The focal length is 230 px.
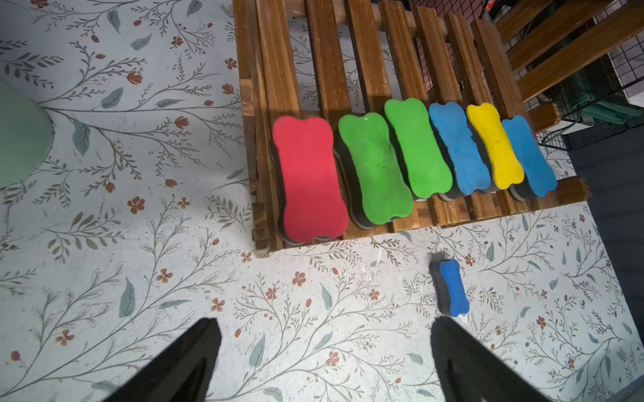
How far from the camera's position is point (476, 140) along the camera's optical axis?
18.1cm

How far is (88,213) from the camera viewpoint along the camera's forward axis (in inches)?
9.13

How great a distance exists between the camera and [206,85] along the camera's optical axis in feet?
0.985

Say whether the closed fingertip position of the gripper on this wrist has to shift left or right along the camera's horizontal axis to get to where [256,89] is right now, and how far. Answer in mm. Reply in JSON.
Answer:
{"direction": "left", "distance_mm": 44}

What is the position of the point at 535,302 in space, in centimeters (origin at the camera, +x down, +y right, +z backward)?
(16.1, 35.9, -37.8)

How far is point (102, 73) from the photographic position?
267 mm

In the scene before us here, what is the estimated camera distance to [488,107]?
18.9 cm

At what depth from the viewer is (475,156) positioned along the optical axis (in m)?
0.172

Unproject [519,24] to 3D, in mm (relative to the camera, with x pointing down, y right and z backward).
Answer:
(-176, 211, -240)

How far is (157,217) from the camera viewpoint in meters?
0.249

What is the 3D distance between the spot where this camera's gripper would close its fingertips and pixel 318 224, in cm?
4.7

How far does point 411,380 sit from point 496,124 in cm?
29.5

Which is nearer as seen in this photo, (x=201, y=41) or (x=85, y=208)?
(x=85, y=208)

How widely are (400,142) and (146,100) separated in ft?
0.994

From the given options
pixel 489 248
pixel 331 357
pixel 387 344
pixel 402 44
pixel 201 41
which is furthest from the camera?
pixel 489 248

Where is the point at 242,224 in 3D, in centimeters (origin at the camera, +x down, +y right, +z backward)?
(2.7, -9.5, -27.3)

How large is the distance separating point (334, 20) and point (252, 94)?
11.7 cm

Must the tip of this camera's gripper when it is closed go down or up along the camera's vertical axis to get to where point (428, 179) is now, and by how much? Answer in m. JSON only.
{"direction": "up", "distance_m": 0.064}

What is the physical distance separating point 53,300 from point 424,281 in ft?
1.362

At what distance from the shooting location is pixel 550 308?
0.385m

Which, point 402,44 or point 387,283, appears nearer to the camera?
point 402,44

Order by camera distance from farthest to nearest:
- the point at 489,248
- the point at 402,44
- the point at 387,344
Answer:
the point at 489,248, the point at 387,344, the point at 402,44

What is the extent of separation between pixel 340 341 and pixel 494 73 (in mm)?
330

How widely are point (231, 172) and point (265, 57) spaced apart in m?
0.156

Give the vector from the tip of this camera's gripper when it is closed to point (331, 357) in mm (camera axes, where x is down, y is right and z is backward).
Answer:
(124, 11, -172)

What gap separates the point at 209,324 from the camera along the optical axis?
9.1 cm

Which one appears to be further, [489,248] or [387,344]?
[489,248]
